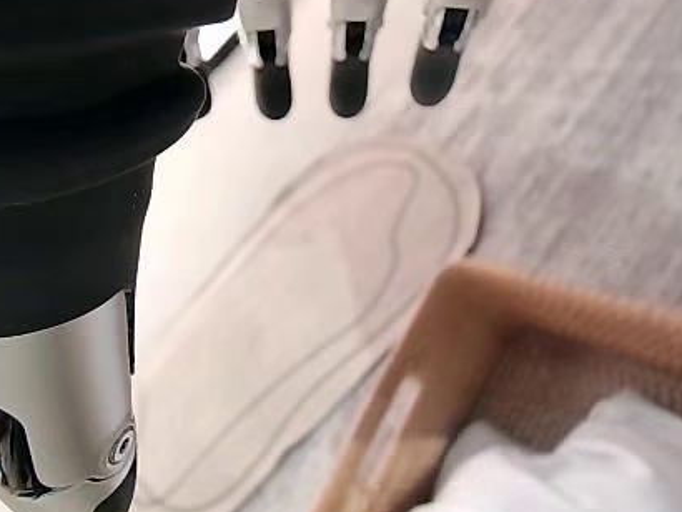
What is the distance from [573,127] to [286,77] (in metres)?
0.68

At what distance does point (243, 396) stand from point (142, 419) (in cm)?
24.2

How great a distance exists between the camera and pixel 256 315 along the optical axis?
2.927 ft

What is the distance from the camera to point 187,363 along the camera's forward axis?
925 millimetres

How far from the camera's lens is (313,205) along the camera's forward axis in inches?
38.42

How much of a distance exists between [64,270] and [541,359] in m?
0.44

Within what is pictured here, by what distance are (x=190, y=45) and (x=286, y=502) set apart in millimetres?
634

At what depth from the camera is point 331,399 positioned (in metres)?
0.71

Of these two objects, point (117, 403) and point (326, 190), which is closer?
point (117, 403)

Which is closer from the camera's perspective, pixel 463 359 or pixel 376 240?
pixel 463 359

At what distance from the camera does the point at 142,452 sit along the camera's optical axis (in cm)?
85.4

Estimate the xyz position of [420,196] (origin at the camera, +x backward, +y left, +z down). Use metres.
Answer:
(-0.831, -0.124, -0.092)

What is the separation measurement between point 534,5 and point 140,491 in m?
1.04

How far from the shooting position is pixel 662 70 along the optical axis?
718 millimetres

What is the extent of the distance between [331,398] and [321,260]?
9.83 inches

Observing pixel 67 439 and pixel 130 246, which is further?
pixel 67 439

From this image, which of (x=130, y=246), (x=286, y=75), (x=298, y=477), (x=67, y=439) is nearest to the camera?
(x=130, y=246)

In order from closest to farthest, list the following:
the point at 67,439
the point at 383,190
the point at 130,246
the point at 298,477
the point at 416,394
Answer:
the point at 130,246 → the point at 67,439 → the point at 416,394 → the point at 298,477 → the point at 383,190

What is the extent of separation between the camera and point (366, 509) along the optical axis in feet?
1.25

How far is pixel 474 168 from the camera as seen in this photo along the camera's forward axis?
80.1 centimetres

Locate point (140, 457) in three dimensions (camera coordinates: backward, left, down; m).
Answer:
(-0.851, 0.332, 0.338)

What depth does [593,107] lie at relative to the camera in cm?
74.6

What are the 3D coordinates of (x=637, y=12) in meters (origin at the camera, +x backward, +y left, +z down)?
(-0.797, -0.421, -0.350)
